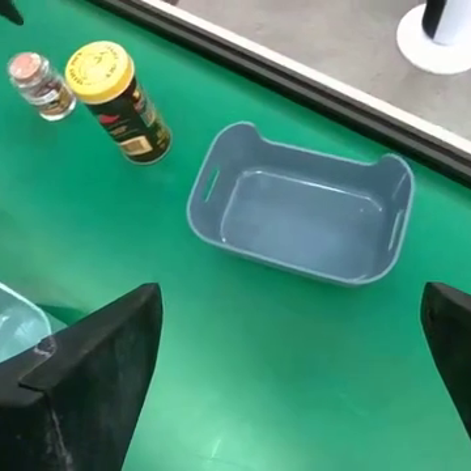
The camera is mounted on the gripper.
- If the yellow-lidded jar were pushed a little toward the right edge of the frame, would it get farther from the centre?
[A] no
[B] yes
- [A]
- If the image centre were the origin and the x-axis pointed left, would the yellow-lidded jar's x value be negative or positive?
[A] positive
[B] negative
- [A]
